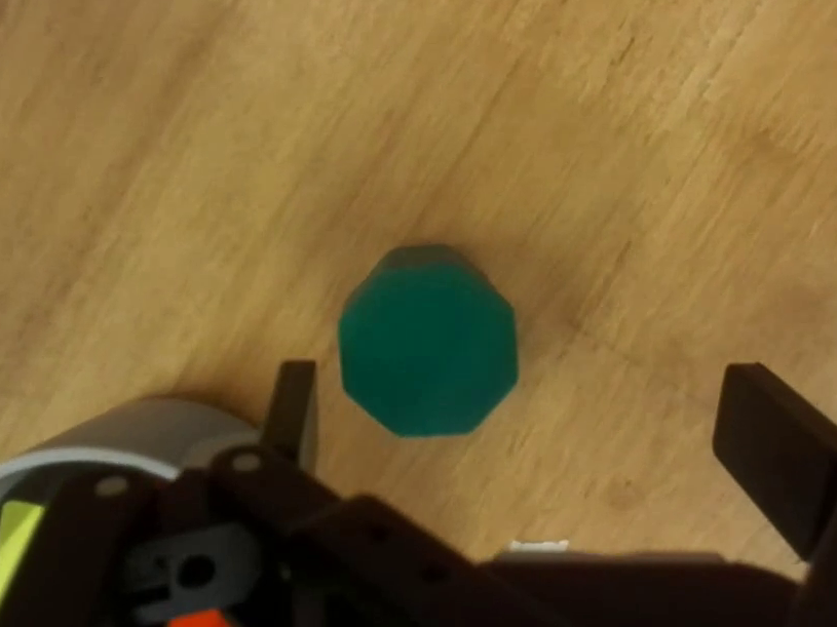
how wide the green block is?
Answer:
3.9 centimeters
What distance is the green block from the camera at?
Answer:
15.5 centimeters
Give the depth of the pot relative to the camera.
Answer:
17.1 centimeters
